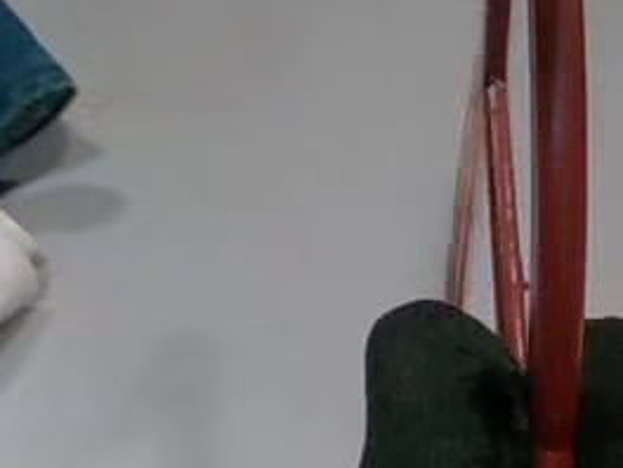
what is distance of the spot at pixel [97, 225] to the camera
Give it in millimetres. Estimated at 374 mm.
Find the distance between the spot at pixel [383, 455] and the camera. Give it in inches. Roughly 2.7 in.
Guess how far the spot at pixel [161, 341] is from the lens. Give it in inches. Close to 12.1 in.
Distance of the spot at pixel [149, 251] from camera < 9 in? Nope.
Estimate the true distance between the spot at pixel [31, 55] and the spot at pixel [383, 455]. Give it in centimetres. roughly 33.6 cm
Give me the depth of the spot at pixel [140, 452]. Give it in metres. I'd say 0.264 m.
